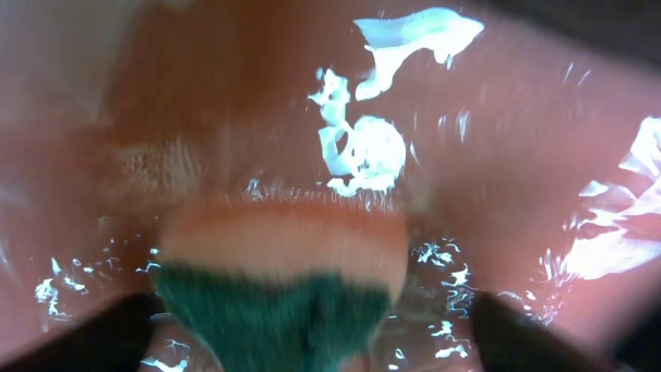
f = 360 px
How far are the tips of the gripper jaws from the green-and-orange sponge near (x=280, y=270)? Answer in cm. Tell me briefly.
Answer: Measured from the fingertips, the green-and-orange sponge near (x=280, y=270) is 2.6 centimeters away.
